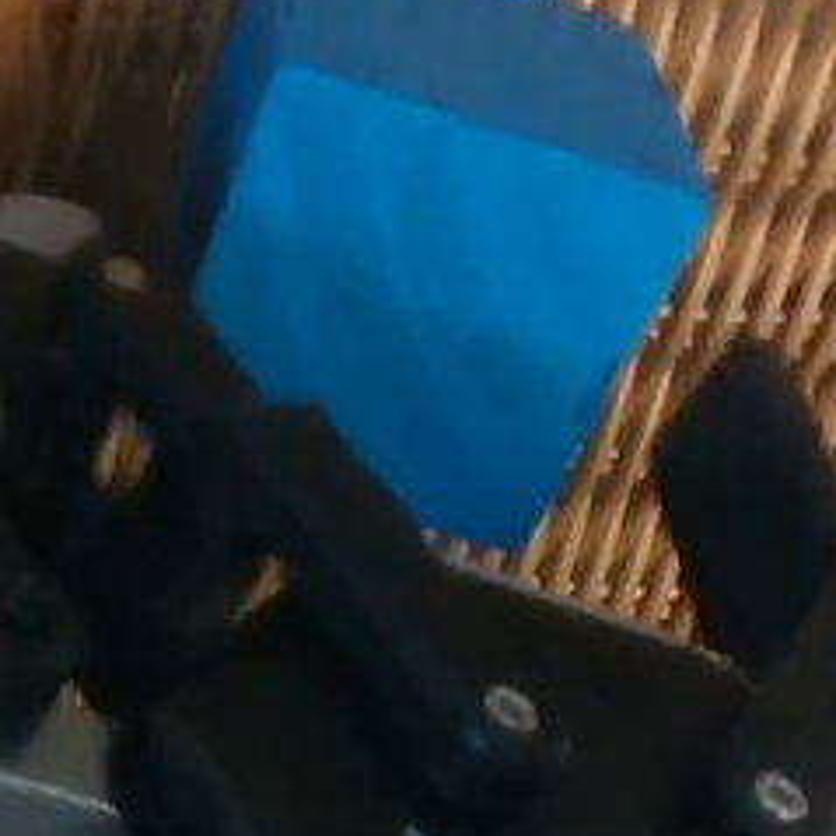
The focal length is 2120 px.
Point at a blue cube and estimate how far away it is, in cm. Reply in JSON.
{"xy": [438, 225], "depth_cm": 22.6}
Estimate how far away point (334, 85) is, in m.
0.217
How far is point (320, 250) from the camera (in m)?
0.228
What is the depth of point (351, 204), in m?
0.225
